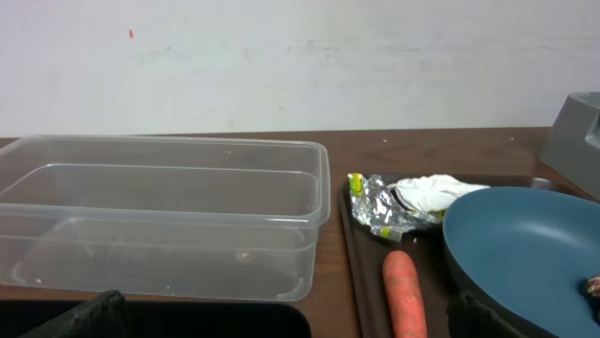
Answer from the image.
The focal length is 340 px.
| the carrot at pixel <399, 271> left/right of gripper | right |
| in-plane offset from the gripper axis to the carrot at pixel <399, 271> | 93 millimeters to the right; 119 millimeters down |
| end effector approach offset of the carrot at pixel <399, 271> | 160 millimeters |
